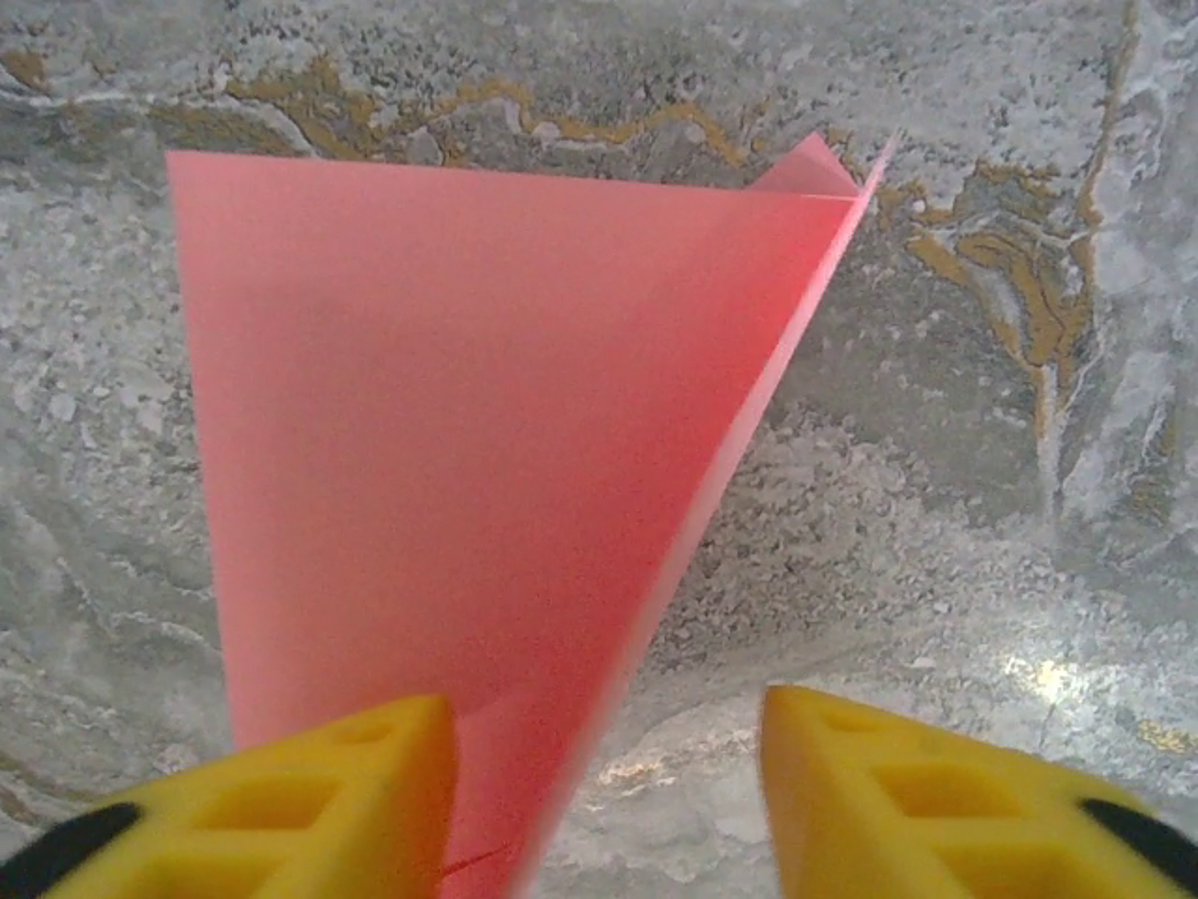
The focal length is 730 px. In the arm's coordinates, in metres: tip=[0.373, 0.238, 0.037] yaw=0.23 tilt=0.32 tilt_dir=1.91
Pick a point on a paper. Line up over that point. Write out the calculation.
Paper: at (483, 388)
Spot straight below the gripper: (613, 667)
Error right in the image ~ -0.018 m
Error up in the image ~ 0.043 m
Image right, in the arm's axes = (cos(yaw), sin(yaw)) = (cos(0.23), sin(0.23)) = (0.974, 0.228)
Image up, in the arm's axes = (-sin(yaw), cos(yaw)) = (-0.228, 0.974)
Move = error right * image right + error up * image up = -0.018 * (0.974, 0.228) + 0.043 * (-0.228, 0.974) = (-0.027, 0.038) m
Target = tip + move = (0.373, 0.238) + (-0.027, 0.038) = (0.346, 0.276) m
Distance to move = sqrt((-0.027)**2 + 0.038**2) = 0.047 m
Lined up already (within 0.02 m)? 0.047 >= 0.02, so no
